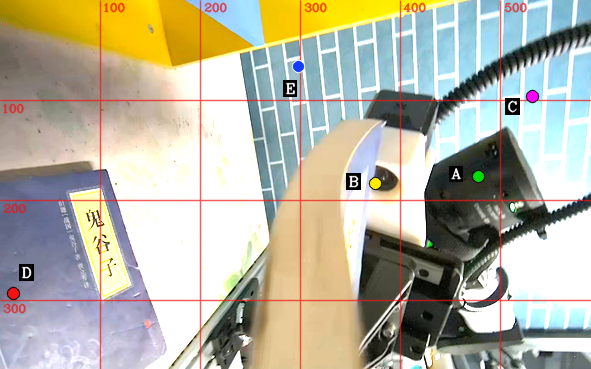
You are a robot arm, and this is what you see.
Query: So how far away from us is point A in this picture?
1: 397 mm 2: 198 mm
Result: 2
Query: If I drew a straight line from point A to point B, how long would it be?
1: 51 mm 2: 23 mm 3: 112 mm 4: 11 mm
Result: 3
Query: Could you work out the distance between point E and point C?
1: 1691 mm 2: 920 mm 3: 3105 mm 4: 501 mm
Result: 4
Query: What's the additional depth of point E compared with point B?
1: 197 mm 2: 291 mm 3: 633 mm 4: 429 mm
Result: 3
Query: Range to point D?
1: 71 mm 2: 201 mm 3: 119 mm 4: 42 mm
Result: 2
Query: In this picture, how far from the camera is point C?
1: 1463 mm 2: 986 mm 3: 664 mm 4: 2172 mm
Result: 3
